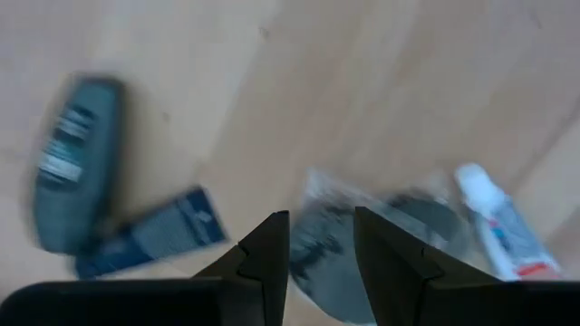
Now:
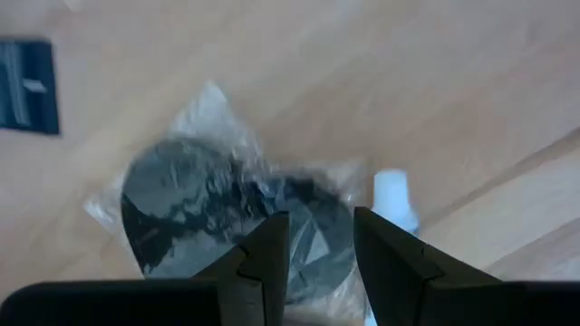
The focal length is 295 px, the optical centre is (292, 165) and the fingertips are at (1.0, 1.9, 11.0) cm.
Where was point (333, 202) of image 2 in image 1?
[432, 205]
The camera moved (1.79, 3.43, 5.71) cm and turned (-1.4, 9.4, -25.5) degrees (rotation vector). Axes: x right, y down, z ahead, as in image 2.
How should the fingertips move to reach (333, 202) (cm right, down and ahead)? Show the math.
In image 1: (432, 205)
Lens distortion: small
Corrected for the turn = (432, 205) rotated by (1.4, -9.4, 25.5) degrees = (351, 239)
Disparity in y = 239 − 202 = 37 px
Pixels from centre = 239 − 165 = 74 px
Depth = (focal length × move down − pixels from centre × move ahead) / disparity = (295 × 3.43 − 74 × 5.71) / 37 = (1011.85 − 422.54) / 37 = 589.31 / 37 = 15.9 cm
Right of the camera = (x − centre x) × depth / focal length = (333 − 292) × 15.9 / 295 = 2.2 cm
Down from the camera = (y − centre y) × depth / focal length = (202 − 165) × 15.9 / 295 = 2.0 cm
Offset = (right, down, depth) − fingertips = (2.2, 2.0, 15.9) − (1.0, 1.9, 11.0) = (1.2, 0.1, 4.9) cm
Would closing now pinch that exact spot? no
